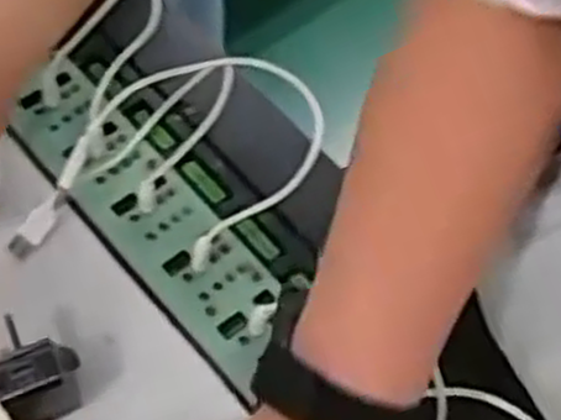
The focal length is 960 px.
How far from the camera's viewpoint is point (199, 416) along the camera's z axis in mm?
513

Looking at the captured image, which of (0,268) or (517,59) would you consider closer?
(517,59)

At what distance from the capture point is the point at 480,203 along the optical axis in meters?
0.403

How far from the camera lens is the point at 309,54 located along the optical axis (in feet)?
5.437

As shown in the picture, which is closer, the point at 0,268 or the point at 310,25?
the point at 0,268

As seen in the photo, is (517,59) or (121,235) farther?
(121,235)

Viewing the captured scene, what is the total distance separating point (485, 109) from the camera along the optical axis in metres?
0.392

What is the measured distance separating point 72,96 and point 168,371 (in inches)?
7.81

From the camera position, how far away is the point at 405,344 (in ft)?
1.342

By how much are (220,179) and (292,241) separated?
6.6 centimetres

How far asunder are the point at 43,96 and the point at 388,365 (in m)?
0.312

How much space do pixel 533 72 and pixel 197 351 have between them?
0.241 metres

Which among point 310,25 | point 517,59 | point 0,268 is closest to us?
point 517,59

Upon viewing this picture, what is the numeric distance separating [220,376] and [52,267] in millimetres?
113

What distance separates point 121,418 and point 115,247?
0.109 metres

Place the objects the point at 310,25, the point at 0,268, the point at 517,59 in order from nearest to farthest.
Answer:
the point at 517,59, the point at 0,268, the point at 310,25

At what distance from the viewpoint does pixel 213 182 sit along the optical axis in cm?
60.6

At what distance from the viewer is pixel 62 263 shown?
539 mm

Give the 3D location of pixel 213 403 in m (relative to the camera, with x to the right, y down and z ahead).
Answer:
(-0.036, 0.104, 0.516)

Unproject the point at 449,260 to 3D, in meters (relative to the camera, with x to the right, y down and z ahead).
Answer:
(0.069, 0.020, 0.406)

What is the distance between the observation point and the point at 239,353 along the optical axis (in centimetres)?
54.1

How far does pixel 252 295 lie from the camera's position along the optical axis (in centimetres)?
56.0

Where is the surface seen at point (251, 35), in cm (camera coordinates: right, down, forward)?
(-5.1, -30.3, 166.8)
